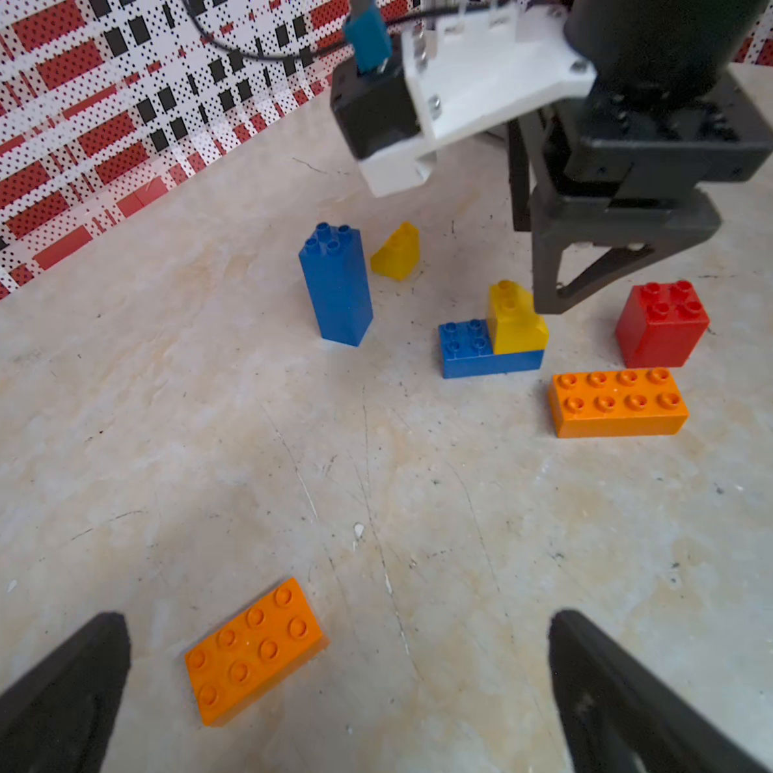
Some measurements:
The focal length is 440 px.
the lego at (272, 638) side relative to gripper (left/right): left
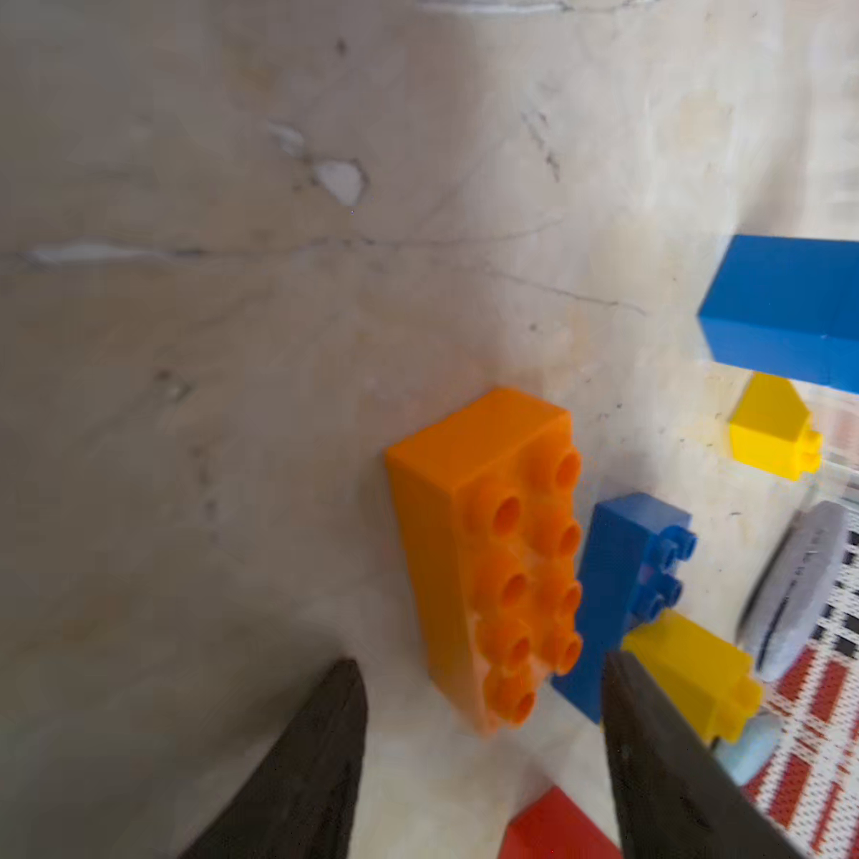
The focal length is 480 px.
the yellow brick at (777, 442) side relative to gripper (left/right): right
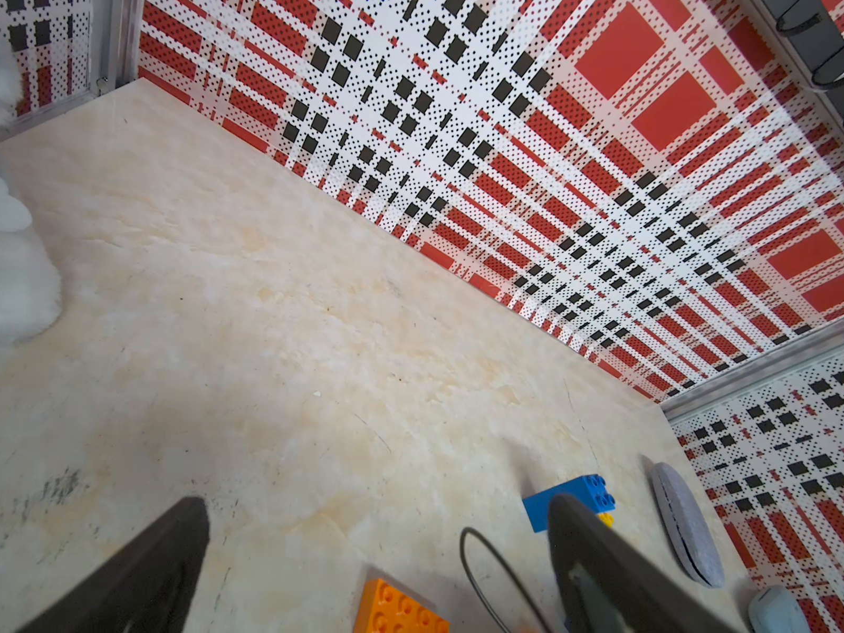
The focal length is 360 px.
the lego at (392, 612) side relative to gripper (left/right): right
